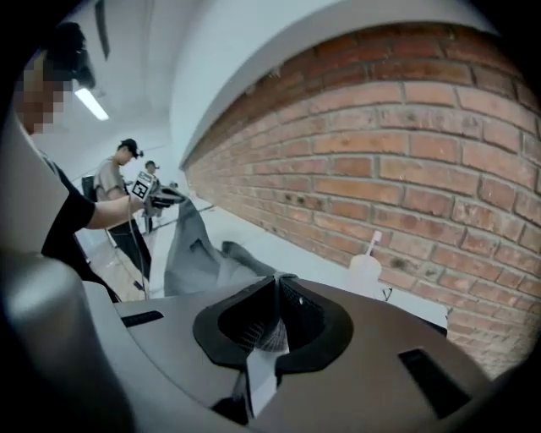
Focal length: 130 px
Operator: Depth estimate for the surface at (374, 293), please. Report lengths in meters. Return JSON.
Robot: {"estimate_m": 0.274}
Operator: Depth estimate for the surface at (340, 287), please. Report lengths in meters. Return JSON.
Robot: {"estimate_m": 0.326}
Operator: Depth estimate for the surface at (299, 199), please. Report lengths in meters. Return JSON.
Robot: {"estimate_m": 0.440}
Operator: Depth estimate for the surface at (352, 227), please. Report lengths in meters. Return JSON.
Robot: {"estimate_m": 0.329}
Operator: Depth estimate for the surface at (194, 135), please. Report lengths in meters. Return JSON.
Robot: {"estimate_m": 0.784}
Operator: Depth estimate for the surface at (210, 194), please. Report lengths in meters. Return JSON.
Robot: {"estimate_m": 1.326}
